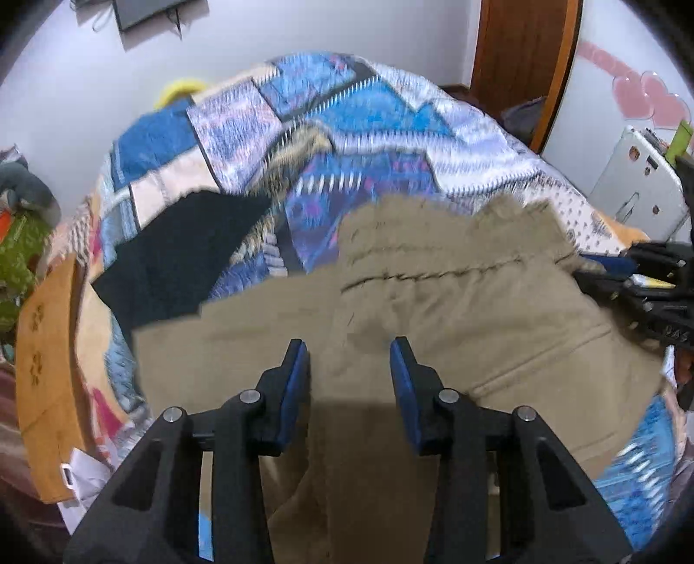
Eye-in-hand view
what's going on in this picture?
black robot grippers with blue tips are over a rumpled piece of tan clothing on a bed, with one at the right edge seeming to hold it.

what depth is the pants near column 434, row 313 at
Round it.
12 cm

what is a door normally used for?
it's for closing off or getting into and out of a room.

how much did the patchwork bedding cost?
can't tell from the photo

